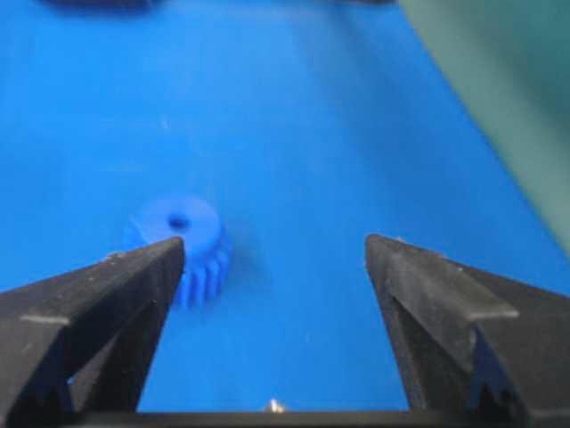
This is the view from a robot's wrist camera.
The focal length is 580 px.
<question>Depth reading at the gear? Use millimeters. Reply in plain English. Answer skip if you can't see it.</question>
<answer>The estimated depth of the gear from the camera is 339 mm.</answer>
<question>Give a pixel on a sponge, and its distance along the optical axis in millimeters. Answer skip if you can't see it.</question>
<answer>skip</answer>
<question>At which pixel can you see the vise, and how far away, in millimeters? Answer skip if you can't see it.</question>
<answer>skip</answer>
